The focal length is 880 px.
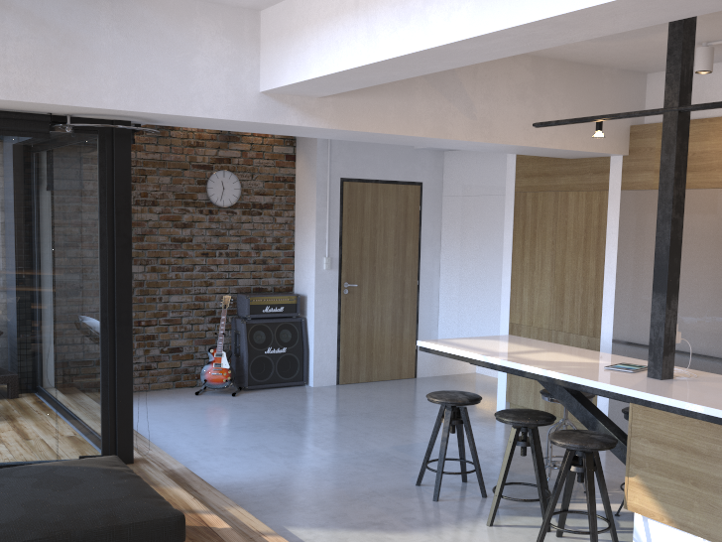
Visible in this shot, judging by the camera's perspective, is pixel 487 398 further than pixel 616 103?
Yes

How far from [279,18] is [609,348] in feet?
12.0

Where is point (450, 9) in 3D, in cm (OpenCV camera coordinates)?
(36, -103, 353)

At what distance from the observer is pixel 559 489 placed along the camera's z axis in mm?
4475

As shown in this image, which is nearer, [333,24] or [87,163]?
[333,24]

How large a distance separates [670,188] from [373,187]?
4839 mm

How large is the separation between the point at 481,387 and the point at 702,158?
3.80 m

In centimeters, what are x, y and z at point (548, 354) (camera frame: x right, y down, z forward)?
(118, 52, 545)

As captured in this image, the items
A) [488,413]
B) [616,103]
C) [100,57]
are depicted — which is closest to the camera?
[100,57]

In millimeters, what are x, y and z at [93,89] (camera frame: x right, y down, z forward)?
(-1371, -926, 4631)

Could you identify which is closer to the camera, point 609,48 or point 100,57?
point 100,57

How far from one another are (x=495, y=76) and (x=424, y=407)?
3345 millimetres

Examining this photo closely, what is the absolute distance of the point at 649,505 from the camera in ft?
13.9

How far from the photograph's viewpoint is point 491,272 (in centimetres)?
891

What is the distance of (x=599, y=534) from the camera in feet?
15.8

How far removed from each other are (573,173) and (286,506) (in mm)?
3656

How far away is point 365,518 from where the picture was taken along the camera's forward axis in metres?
5.01

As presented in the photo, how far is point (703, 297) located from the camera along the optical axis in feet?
19.9

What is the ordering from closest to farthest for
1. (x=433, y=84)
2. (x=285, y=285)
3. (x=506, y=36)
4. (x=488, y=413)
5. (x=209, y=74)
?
1. (x=506, y=36)
2. (x=209, y=74)
3. (x=433, y=84)
4. (x=488, y=413)
5. (x=285, y=285)

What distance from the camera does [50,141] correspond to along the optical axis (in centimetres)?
516

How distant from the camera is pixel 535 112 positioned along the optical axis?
6.15m

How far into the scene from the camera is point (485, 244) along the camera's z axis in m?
8.99

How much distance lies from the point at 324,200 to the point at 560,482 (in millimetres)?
4974
